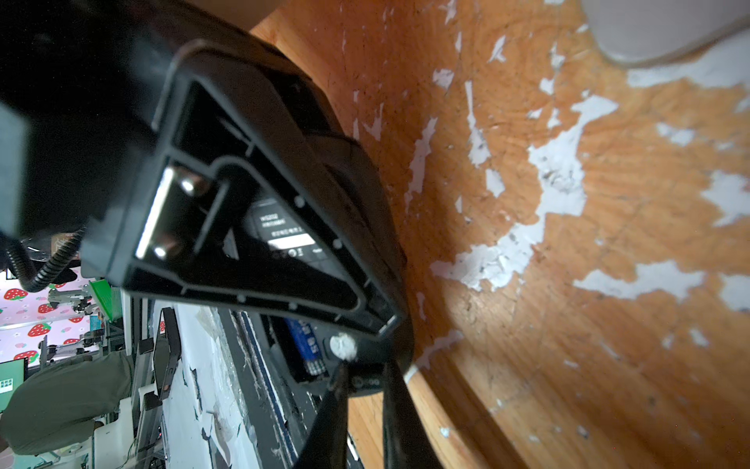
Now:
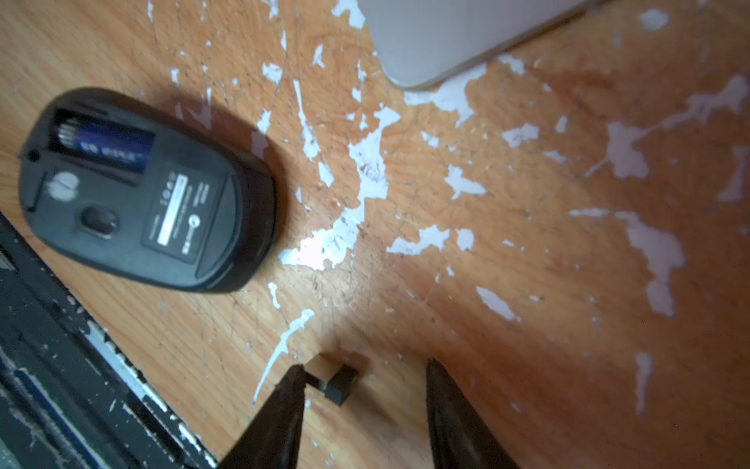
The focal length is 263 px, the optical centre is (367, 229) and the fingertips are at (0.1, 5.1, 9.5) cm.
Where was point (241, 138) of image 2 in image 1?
[405, 147]
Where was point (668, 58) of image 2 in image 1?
out of view
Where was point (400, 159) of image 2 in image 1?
[611, 164]
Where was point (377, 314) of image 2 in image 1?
[550, 363]
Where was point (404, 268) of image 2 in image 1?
[603, 314]
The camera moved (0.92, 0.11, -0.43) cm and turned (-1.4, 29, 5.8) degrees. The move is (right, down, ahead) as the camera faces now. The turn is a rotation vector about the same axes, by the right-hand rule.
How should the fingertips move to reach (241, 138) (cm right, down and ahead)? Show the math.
Same point in image 1: (405, 147)
Lens distortion: small, but non-square pixels can throw off triangulation
Depth by eye ≈ 11.1 cm
Right of the camera ≈ -5.3 cm
Down from the camera ≈ -3.6 cm
From the fingertips = (right, down, depth) - fingertips = (-5.3, -3.6, 11.1) - (0.1, 5.1, 9.5) = (-5.4, -8.7, 1.6) cm
Is that point where the fingertips would close? no
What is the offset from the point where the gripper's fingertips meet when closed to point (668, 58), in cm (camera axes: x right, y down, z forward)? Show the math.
Same point in image 1: out of view, so can't triangulate
Depth by eye ≈ 7.5 cm
Right of the camera ≈ 8.7 cm
Down from the camera ≈ -4.6 cm
From the fingertips = (right, down, depth) - fingertips = (8.7, -4.6, 7.5) - (0.1, 5.1, 9.5) = (8.6, -9.7, -2.0) cm
Is that point where the fingertips would close? no
